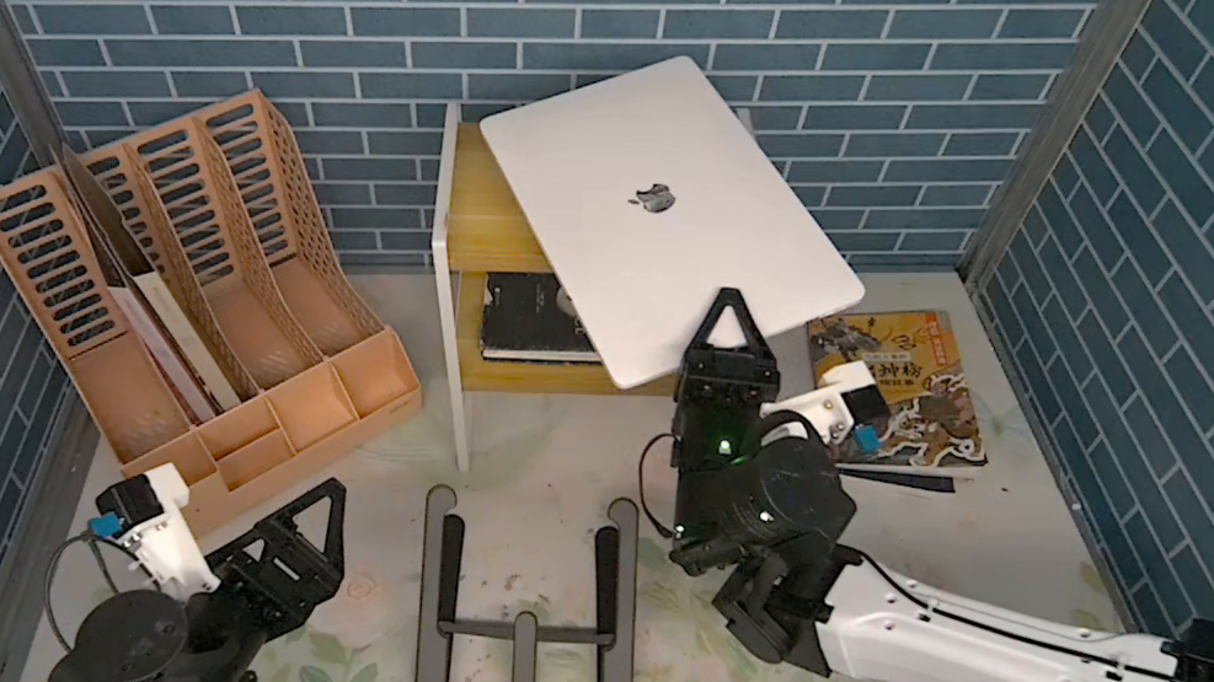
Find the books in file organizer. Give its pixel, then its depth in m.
(199, 393), 0.938 m
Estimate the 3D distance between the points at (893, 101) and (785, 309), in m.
0.524
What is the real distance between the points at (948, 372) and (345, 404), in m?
0.714
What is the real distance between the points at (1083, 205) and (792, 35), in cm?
40.2
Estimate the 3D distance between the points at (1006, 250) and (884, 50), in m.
0.369
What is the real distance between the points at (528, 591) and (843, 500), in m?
0.470
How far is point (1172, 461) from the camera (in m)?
0.908
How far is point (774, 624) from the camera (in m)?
0.584
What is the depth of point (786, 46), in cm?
100.9
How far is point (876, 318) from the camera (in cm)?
115.0
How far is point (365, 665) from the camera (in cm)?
89.1
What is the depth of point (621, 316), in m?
0.699
